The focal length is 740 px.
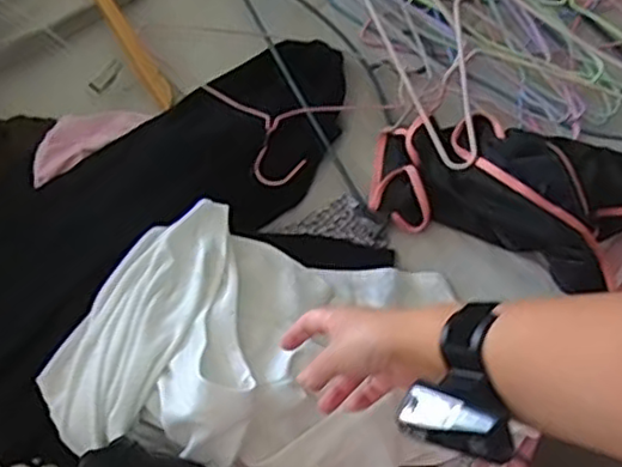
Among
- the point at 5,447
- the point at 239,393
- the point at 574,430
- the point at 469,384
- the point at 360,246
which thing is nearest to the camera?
the point at 574,430

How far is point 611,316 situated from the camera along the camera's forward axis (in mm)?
383

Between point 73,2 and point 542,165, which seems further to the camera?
point 73,2

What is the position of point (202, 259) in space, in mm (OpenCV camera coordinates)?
(-106, 25, 728)

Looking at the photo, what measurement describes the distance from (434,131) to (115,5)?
0.42m

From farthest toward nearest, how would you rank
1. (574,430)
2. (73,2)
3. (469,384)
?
(73,2), (469,384), (574,430)

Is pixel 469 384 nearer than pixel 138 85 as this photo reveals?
Yes

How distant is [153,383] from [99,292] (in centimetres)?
10.5

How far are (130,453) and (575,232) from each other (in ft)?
1.63

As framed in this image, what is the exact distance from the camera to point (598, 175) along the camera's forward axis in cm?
80.6

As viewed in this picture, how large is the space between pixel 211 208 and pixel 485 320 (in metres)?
0.38

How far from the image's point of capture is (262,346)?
707 mm

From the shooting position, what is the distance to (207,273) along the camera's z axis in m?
0.72

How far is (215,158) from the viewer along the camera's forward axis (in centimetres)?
86.5

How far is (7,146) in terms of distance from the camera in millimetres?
865

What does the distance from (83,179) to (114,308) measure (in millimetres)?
174

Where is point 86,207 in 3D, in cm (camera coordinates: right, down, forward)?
(-24.0, -2.8, 80.1)

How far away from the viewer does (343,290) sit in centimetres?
77.1

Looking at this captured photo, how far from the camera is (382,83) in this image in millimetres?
897

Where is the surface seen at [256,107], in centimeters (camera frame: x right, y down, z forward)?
(-6.4, -14.8, 86.8)

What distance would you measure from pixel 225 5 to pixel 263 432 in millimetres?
550

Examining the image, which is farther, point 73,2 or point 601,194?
point 73,2

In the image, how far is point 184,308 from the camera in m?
0.70
